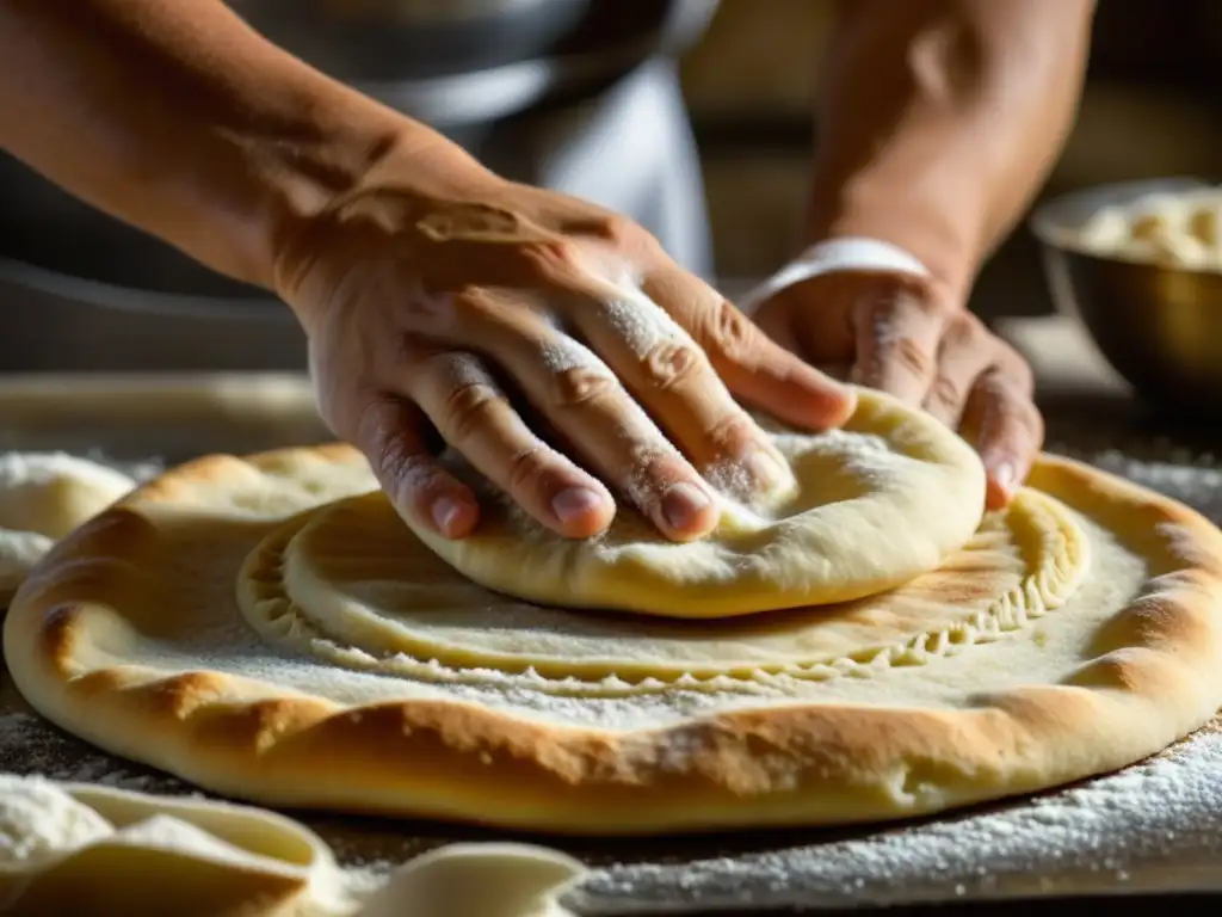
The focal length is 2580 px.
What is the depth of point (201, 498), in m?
0.903
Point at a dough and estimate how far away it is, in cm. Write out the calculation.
Pixel: (769, 543)
Endpoints: (461, 572), (983, 485)
Size in the image = √((983 - 461)² + (572 - 485)²) = 529 px
Physical size ≈ 16.0 cm
Depth = focal length · physical size / size in the image = 2580 · 16.0 / 529 = 78.0 cm
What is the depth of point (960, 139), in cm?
110.5
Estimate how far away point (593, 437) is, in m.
0.791
